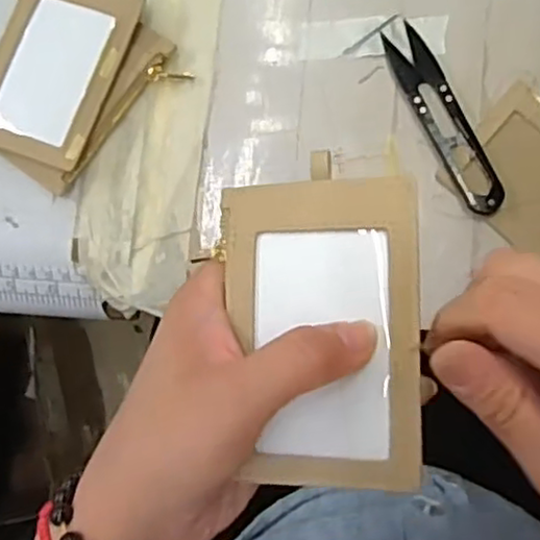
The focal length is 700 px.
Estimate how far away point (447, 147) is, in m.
0.397
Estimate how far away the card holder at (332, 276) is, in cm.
25.4
